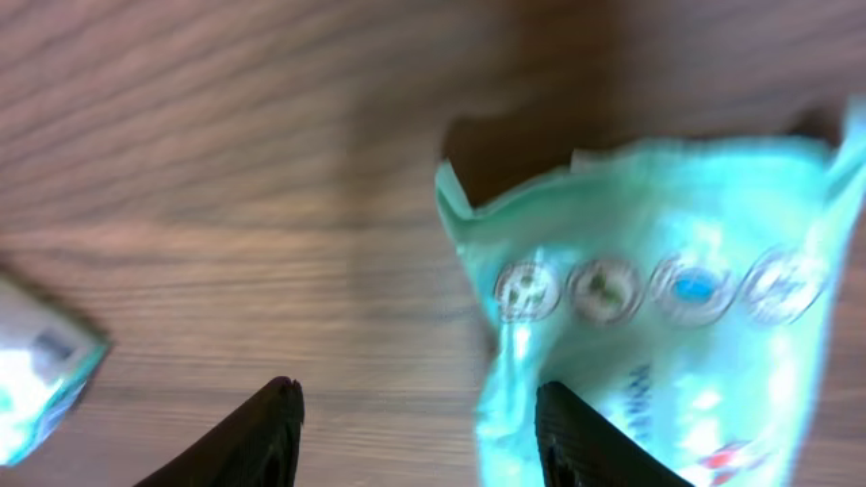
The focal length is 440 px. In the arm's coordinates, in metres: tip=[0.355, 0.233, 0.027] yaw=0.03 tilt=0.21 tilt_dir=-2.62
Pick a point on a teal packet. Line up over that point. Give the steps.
Teal packet: pixel (654, 261)
Going straight down, the gripper lands at: (451, 305)
Gap right in the picture ≈ 0.043 m
Gap up in the picture ≈ 0.030 m
Picture right, in the arm's axes = (cos(yaw), sin(yaw)) = (cos(0.03), sin(0.03)) = (1.000, 0.030)
Picture up, in the arm's axes = (-sin(yaw), cos(yaw)) = (-0.030, 1.000)
Move = gap right * picture right + gap up * picture up = 0.043 * (1.000, 0.030) + 0.030 * (-0.030, 1.000) = (0.042, 0.031) m
New position = tip + move = (0.355, 0.233) + (0.042, 0.031) = (0.397, 0.264) m
Distance to move = sqrt(0.042^2 + 0.031^2) = 0.052 m
Already lined up (within 0.02 m)? 0.052 >= 0.02, so no
